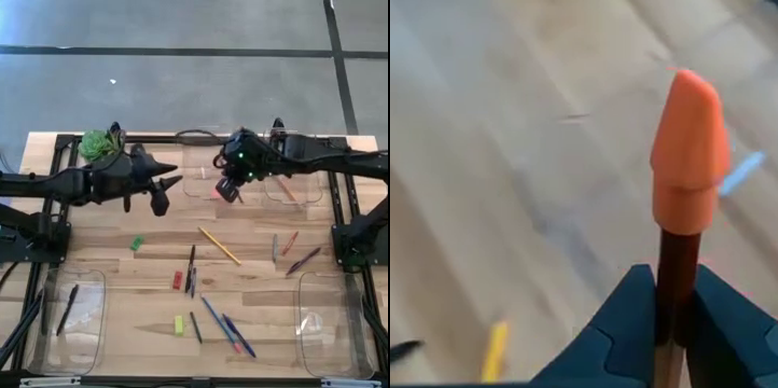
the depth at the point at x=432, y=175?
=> Its depth is about 37.1cm.
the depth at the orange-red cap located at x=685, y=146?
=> Its depth is about 7.8cm.
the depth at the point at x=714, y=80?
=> Its depth is about 37.0cm.
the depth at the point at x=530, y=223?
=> Its depth is about 35.1cm.
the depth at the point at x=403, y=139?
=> Its depth is about 38.4cm.
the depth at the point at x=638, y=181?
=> Its depth is about 35.2cm.
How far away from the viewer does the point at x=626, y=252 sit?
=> 33.5cm.
